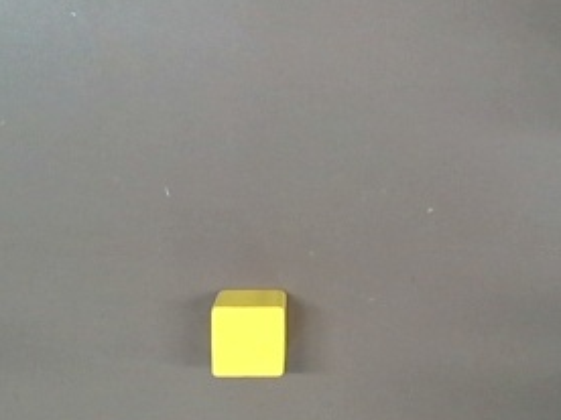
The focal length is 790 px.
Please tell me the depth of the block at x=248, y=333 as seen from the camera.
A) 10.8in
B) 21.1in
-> B)
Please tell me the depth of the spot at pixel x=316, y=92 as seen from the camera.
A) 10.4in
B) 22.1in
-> B)
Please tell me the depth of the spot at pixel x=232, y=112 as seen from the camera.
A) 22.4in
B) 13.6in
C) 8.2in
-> A)
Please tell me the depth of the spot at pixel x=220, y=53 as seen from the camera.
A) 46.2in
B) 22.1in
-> B)
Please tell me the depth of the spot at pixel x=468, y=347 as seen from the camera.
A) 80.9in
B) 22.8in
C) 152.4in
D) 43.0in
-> B)
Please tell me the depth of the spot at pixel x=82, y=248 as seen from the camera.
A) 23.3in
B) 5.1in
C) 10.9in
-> A)
